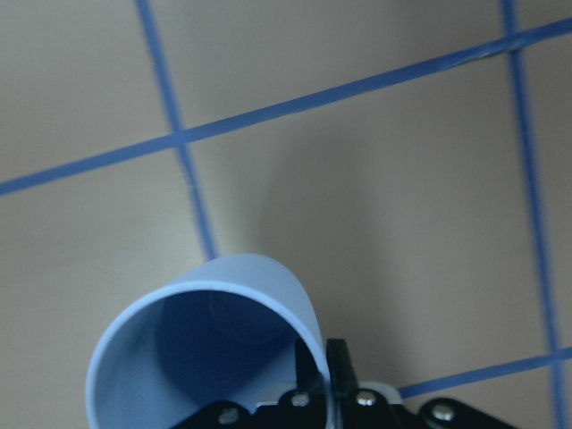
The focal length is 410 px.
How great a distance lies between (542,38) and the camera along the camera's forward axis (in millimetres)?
274

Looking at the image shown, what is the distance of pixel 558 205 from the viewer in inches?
11.52

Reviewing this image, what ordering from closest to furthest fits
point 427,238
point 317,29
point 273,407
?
point 273,407, point 317,29, point 427,238

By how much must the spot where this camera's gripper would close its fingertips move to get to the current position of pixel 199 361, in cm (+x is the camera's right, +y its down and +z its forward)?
(-5.6, 1.4, 4.1)

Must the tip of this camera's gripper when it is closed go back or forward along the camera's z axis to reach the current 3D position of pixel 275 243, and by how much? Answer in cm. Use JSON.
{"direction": "forward", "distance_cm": 13.2}

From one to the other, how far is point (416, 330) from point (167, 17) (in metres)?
0.28

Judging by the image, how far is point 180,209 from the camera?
0.942 feet

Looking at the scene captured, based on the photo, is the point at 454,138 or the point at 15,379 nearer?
the point at 454,138

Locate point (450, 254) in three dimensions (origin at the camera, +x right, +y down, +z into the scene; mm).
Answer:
(116, 29, 297)

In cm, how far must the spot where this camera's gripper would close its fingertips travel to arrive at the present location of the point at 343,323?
14.7

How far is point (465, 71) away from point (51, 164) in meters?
0.29

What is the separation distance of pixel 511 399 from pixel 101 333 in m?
0.31

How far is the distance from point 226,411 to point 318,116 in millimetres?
209

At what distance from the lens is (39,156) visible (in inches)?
10.99

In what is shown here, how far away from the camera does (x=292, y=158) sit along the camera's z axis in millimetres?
283

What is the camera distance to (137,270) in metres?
0.29

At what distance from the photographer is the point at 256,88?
27.5cm

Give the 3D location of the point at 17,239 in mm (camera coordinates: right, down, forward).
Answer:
(-191, 18, 288)

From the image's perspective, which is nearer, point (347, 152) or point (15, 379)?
point (347, 152)

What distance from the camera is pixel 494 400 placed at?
12.46 inches

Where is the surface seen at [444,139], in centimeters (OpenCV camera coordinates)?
(10.6, -5.1, 28.3)

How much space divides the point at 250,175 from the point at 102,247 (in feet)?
0.38

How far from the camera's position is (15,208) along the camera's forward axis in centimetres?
28.5

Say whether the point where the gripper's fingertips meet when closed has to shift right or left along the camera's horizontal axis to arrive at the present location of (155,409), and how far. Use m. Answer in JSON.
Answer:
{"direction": "left", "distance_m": 0.063}

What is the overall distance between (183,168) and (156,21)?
0.315 ft

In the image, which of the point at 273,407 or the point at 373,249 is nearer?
the point at 273,407

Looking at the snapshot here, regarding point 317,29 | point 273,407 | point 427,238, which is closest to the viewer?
point 273,407
